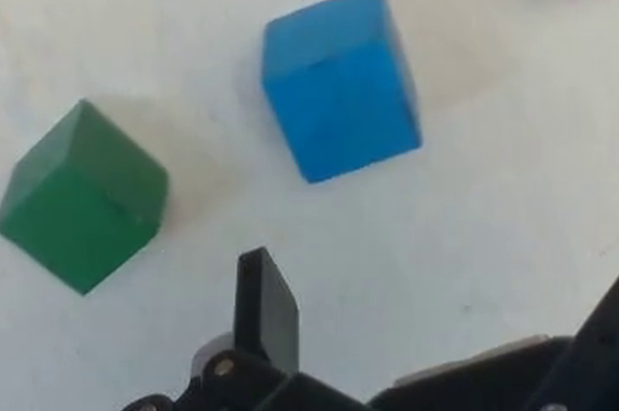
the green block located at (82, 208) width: 7 cm
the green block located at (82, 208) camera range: 43 cm
